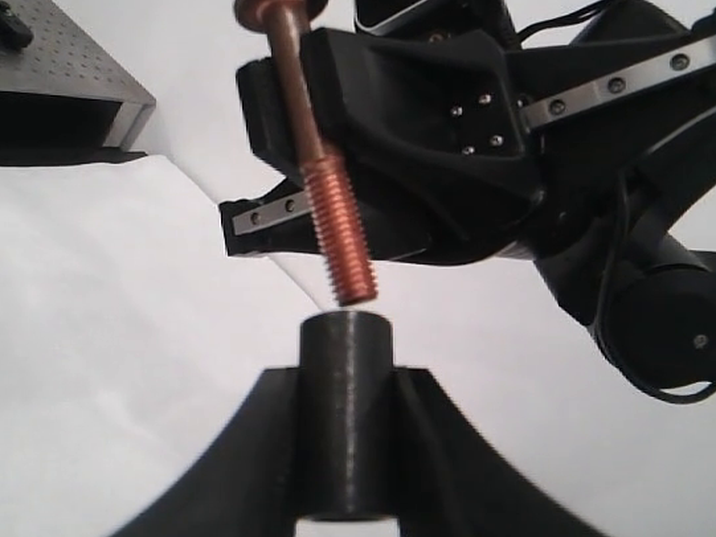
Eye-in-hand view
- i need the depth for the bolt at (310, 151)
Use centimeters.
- 12.6 centimeters
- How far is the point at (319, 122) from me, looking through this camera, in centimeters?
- 12.8 centimeters
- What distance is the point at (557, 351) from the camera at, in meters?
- 0.704 meters
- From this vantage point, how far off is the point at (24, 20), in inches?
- 29.6 inches
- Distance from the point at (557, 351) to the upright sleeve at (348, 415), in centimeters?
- 63.8 centimeters
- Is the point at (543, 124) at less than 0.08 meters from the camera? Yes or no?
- no
